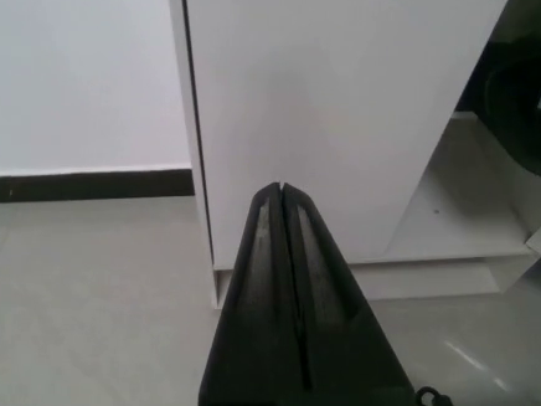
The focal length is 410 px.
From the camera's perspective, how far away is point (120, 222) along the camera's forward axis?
64.1 centimetres

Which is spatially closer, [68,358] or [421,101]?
[421,101]

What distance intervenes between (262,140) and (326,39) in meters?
0.093

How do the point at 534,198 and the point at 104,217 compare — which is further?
the point at 104,217

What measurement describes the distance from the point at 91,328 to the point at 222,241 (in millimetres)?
263

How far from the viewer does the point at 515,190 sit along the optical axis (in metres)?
0.552

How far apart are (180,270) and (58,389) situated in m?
0.221

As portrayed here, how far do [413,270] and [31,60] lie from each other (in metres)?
0.595

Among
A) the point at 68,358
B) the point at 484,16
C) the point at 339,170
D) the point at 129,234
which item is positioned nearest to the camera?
the point at 484,16

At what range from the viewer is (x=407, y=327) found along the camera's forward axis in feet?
1.903

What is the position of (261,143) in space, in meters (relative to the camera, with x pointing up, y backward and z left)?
(0.048, -0.331, 0.008)

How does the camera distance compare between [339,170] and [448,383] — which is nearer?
[339,170]

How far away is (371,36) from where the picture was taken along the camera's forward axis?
0.895 ft

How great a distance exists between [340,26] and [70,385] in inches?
20.14

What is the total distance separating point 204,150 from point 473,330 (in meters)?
0.483

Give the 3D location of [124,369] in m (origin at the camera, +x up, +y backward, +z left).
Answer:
(-0.218, -0.511, 0.191)

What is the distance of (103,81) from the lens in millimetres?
517

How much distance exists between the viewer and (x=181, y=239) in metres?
0.633

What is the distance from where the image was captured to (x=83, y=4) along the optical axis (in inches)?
17.69

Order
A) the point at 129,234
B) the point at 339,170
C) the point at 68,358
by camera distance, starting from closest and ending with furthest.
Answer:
the point at 339,170 < the point at 68,358 < the point at 129,234

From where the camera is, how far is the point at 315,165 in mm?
359

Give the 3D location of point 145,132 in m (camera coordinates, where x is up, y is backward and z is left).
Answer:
(0.103, -0.582, 0.182)

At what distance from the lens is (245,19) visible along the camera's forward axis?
0.827 feet
